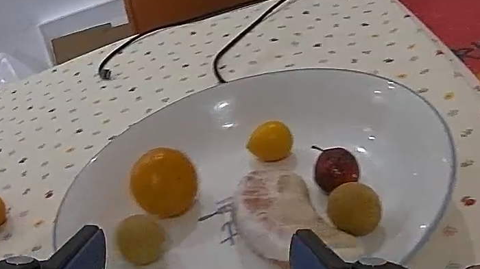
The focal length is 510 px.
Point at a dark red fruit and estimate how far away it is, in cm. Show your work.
Location: (335, 168)
Opposite edges: (314, 178), (356, 158)
Apparent span = sqrt((356 - 314)**2 + (178 - 158)**2) = 47 px
Physical span ~ 2.4 cm
Distance = focal length * physical span / apparent span = 510 * 2.4 / 47 = 26.0 cm
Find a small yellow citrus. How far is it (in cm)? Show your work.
Location: (270, 141)
Opposite edges: (247, 141), (293, 141)
Apparent span = 293 - 247 = 46 px
Physical span ~ 2.8 cm
Distance = focal length * physical span / apparent span = 510 * 2.8 / 46 = 31.0 cm
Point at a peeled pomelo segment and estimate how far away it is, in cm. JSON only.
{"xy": [273, 211], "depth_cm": 24.0}
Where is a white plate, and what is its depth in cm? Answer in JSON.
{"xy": [421, 102], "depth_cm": 25.1}
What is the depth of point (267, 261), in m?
0.24
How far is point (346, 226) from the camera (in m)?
0.22
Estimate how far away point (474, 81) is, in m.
0.31
